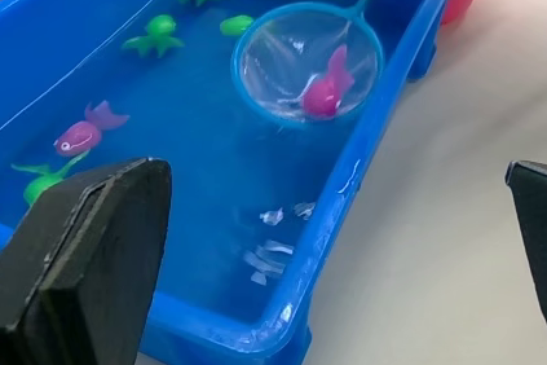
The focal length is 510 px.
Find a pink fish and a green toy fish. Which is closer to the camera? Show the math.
Pink fish: at (84, 135), depth ≈ 25.5 cm
Green toy fish: at (159, 38), depth ≈ 31.1 cm
Depths: 25.5 < 31.1
Closer to the camera: pink fish
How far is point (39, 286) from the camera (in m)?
0.056
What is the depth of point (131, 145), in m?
0.258
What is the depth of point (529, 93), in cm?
32.7
